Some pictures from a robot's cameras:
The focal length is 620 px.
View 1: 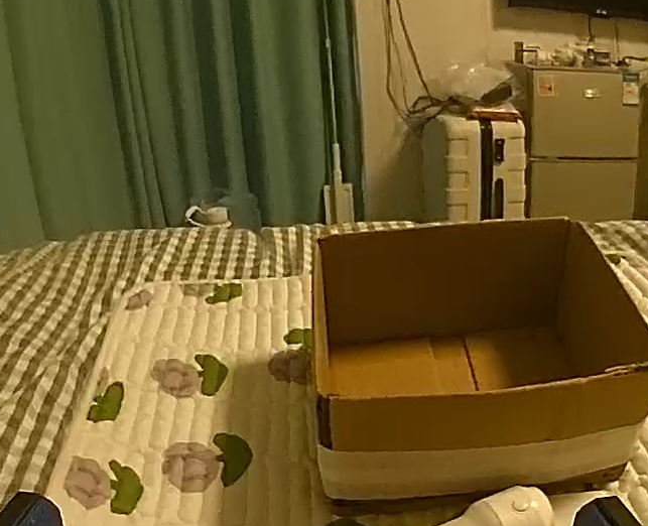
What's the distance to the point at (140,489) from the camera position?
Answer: 38.1 centimetres.
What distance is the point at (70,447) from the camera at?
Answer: 38.7 centimetres.
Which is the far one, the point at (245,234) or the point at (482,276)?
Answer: The point at (245,234).
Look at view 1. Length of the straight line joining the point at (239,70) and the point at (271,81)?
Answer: 12.8 centimetres.
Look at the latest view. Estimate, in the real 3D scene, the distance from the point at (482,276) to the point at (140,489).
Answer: 31.7 centimetres.
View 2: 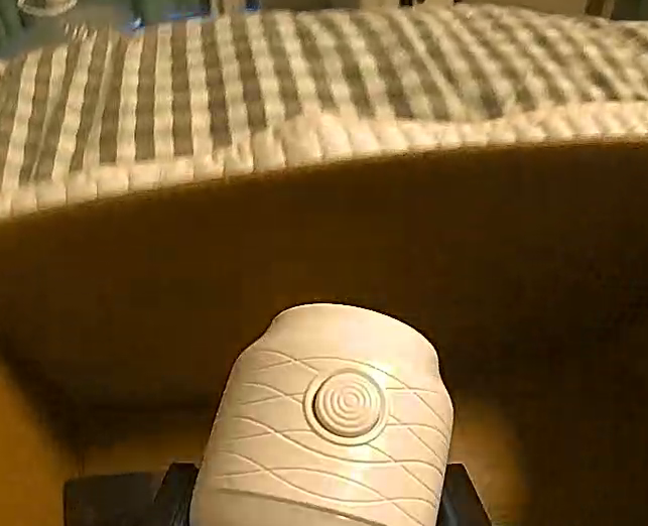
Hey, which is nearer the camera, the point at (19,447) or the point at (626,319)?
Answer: The point at (19,447).
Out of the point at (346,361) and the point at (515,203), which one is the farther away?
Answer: The point at (515,203).
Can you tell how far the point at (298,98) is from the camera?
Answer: 30.8 centimetres.
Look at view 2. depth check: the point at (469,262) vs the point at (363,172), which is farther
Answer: The point at (469,262).
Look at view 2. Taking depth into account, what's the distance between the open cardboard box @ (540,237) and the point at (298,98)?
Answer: 18.4 centimetres.
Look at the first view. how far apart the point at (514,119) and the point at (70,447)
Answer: 176.5 centimetres.
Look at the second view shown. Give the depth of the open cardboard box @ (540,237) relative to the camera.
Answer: 15.6 centimetres.
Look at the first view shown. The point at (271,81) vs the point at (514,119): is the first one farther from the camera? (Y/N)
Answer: Y.
